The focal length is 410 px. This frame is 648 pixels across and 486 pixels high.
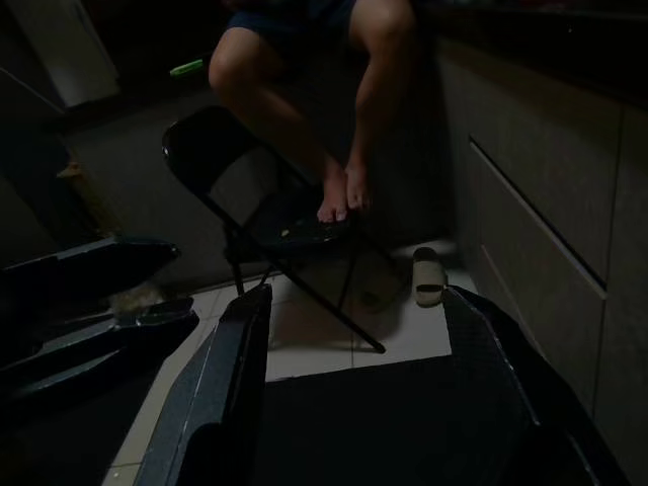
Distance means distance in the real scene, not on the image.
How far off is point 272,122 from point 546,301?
0.716 meters

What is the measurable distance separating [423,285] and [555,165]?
753 mm

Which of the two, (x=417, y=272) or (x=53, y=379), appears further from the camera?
(x=417, y=272)

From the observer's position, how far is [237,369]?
7.5cm

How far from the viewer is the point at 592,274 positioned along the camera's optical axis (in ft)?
1.294

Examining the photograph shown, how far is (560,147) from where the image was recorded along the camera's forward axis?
403 millimetres

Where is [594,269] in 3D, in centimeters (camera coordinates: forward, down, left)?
(38.8, 3.1, -25.7)

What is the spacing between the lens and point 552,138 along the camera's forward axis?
41.6 centimetres

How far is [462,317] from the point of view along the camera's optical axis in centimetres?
9.7

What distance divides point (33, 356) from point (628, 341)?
1.409 feet

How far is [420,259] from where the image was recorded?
1243 millimetres

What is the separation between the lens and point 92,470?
946mm

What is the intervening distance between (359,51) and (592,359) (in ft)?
2.688

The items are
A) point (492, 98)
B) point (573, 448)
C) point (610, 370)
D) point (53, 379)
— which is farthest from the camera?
point (492, 98)

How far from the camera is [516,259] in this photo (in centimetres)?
63.4

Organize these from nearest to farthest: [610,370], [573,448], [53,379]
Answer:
[573,448]
[53,379]
[610,370]

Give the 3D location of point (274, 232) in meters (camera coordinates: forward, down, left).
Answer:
(1.053, -0.013, 0.125)

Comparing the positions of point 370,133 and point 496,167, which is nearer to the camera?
point 496,167

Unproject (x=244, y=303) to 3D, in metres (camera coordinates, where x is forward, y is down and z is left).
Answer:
(0.096, 0.015, 0.018)

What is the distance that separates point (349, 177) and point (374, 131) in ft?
0.456

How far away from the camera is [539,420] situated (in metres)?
0.065

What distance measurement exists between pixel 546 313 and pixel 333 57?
838 millimetres

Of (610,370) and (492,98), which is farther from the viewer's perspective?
(492,98)
